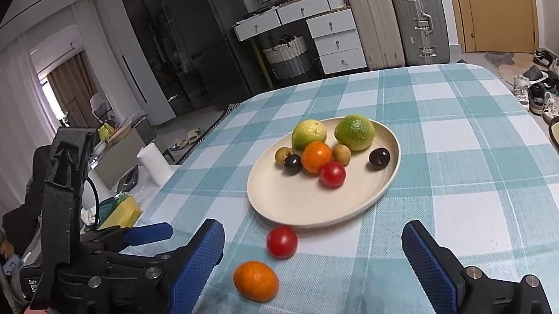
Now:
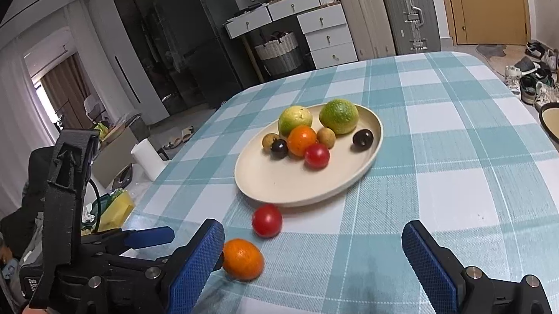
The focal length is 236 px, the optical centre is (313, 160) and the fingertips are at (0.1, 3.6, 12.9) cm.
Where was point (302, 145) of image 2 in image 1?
[318, 162]
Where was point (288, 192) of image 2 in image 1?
[303, 211]
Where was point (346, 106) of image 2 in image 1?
[362, 123]
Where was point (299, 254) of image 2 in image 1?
[315, 276]
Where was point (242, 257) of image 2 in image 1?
[258, 280]
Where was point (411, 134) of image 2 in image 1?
[427, 153]
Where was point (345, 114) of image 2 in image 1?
[361, 131]
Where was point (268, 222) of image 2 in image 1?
[284, 244]
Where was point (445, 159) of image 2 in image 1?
[461, 181]
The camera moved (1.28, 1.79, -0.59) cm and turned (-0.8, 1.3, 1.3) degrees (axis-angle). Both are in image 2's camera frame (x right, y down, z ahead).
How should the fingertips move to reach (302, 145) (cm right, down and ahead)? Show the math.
Match in image 1: (318, 162)
Lens distortion: small
Without the rotation = (318, 162) rotated by (0.8, -1.3, -1.3) degrees = (313, 159)
Disparity in y = 159 - 145 = 14 px
Pixels from centre = 159 - 160 = -1 px
Depth = (focal length * move down - pixels from centre * move ahead) / disparity = (236 * 1.79 - (-1) * (-0.59)) / 14 = (422.44 - 0.59) / 14 = 421.85 / 14 = 30.1 cm
Right of the camera = (x - centre x) * depth / focal length = (302 - 313) * 30.1 / 236 = -1.4 cm
Down from the camera = (y - centre y) * depth / focal length = (145 - 160) * 30.1 / 236 = -1.9 cm
Offset = (right, down, depth) - fingertips = (-1.4, -1.9, 30.1) - (0.1, 3.6, 12.9) = (-1.5, -5.5, 17.2) cm
Would the fingertips close on that exact spot? no
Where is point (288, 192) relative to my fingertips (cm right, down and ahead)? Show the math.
Match in image 1: (303, 211)
Lens distortion: small
Without the rotation = (303, 211) rotated by (0.8, -1.3, -1.3) degrees = (299, 208)
Disparity in y = 208 - 192 = 16 px
Pixels from centre = 208 - 160 = 48 px
Depth = (focal length * move down - pixels from centre * move ahead) / disparity = (236 * 1.79 - 48 * (-0.59)) / 16 = (422.44 - (-28.32)) / 16 = 450.76 / 16 = 28.2 cm
Right of the camera = (x - centre x) * depth / focal length = (288 - 313) * 28.2 / 236 = -3.0 cm
Down from the camera = (y - centre y) * depth / focal length = (192 - 160) * 28.2 / 236 = 3.8 cm
Offset = (right, down, depth) - fingertips = (-3.0, 3.8, 28.2) - (0.1, 3.6, 12.9) = (-3.1, 0.2, 15.3) cm
Would the fingertips close on that exact spot? no
